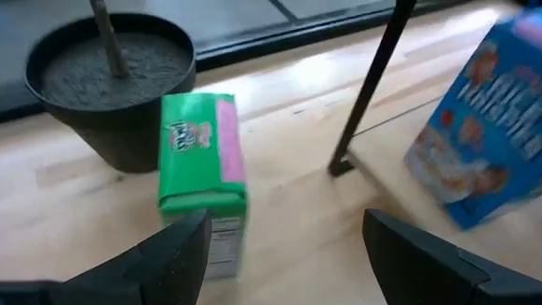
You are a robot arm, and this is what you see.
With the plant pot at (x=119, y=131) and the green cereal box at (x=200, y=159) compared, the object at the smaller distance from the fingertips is the green cereal box.
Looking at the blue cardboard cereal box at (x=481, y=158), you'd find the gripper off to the left in this shot.
